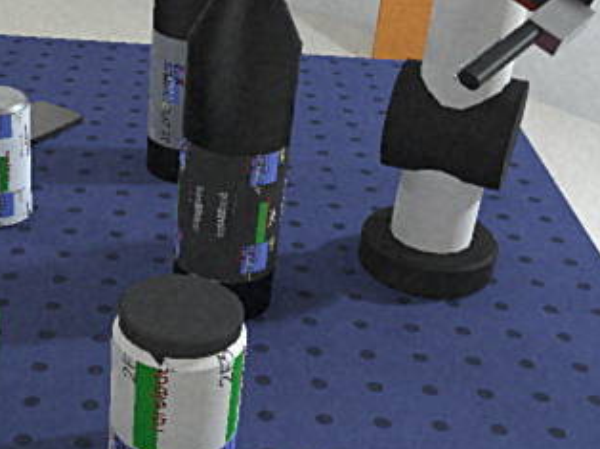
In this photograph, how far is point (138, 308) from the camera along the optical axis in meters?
0.652

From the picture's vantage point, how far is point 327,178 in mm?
1156

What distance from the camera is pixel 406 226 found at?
37.92 inches

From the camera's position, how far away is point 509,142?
2.909 ft

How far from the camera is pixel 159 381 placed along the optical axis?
637 mm

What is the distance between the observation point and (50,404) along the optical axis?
0.757 m

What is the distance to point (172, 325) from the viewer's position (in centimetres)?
64.0

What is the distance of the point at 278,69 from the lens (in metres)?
0.787
